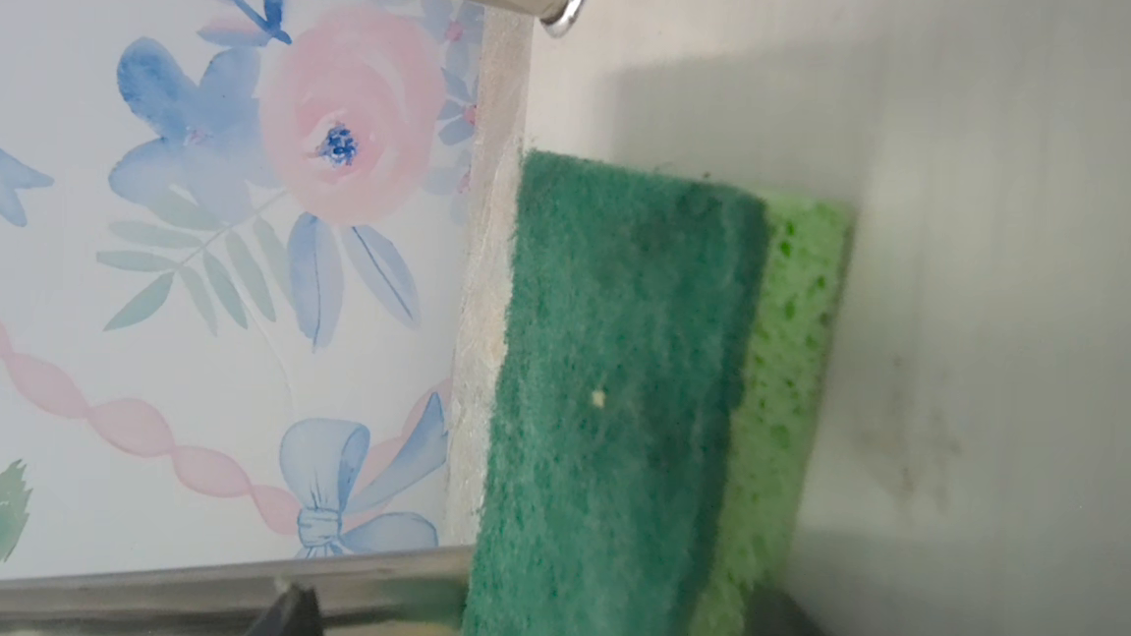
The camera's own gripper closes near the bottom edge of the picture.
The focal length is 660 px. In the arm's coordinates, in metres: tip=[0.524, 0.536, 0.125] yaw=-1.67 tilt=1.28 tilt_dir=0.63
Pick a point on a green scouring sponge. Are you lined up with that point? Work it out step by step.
Green scouring sponge: at (676, 281)
Where the gripper would land if lowered straight down: (617, 619)
Error right in the image ≈ 0.023 m
Error up in the image ≈ 0.043 m
Image right, in the arm's axes = (cos(yaw), sin(yaw)) = (cos(-1.67), sin(-1.67)) = (-0.099, -0.995)
Image up, in the arm's axes = (-sin(yaw), cos(yaw)) = (0.995, -0.099)
Move = error right × image right + error up × image up = 0.023 × (-0.099, -0.995) + 0.043 × (0.995, -0.099) = (0.041, -0.027) m
Target = tip + move = (0.524, 0.536) + (0.041, -0.027) = (0.565, 0.509) m
Distance to move = √(0.041² + (-0.027)²) = 0.049 m
Lined up (within 0.02 m)? 0.049 ≥ 0.02, so no
